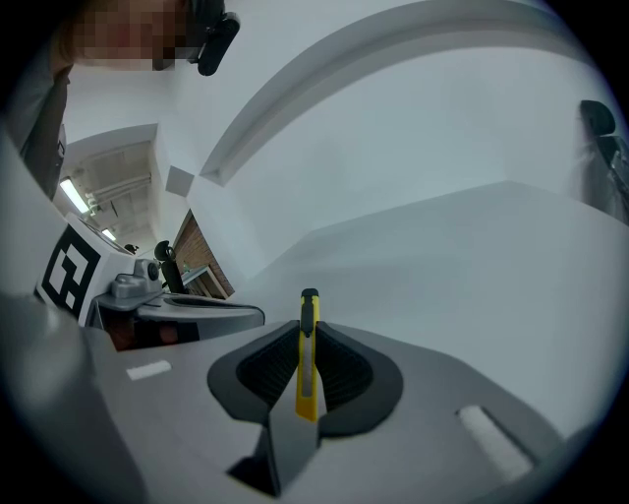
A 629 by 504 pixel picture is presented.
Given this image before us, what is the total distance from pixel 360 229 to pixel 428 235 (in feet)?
0.802

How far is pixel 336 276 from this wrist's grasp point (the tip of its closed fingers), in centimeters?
20.4

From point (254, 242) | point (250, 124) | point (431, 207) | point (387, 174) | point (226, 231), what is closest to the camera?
point (431, 207)

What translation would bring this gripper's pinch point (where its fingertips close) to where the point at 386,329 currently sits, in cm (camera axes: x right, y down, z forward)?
(9.2, 3.9, 4.4)

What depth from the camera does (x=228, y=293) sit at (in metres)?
2.093

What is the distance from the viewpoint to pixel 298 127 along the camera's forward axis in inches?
22.64

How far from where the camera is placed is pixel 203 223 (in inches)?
41.49

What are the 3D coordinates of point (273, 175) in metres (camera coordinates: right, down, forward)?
(-0.221, -0.410, 0.758)

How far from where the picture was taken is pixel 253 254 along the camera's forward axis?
115.4 centimetres

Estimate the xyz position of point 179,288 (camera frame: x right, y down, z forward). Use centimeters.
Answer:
(-127.2, 37.1, 110.1)

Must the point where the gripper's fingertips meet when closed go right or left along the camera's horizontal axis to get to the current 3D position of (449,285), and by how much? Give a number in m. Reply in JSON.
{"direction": "right", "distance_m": 0.183}

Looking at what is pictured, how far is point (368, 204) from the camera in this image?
608mm

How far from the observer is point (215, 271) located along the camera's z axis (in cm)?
192.4

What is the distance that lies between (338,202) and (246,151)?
65.1 centimetres

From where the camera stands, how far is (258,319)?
133 millimetres

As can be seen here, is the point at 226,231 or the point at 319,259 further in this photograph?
the point at 226,231

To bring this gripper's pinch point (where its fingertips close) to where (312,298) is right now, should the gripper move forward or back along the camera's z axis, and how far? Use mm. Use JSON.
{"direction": "forward", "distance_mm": 24}

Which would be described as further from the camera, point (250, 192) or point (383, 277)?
point (250, 192)

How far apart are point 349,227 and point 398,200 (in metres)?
0.237

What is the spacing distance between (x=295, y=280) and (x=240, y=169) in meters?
0.878

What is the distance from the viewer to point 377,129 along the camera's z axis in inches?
17.69

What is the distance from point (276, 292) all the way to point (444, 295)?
0.325m

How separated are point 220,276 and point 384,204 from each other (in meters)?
2.181

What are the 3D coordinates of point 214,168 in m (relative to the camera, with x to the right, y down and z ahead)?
(-0.727, -0.595, 0.896)

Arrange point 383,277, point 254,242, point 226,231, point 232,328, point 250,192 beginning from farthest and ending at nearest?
point 254,242
point 226,231
point 250,192
point 383,277
point 232,328

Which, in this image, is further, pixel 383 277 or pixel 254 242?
pixel 254 242

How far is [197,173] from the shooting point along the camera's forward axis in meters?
0.839
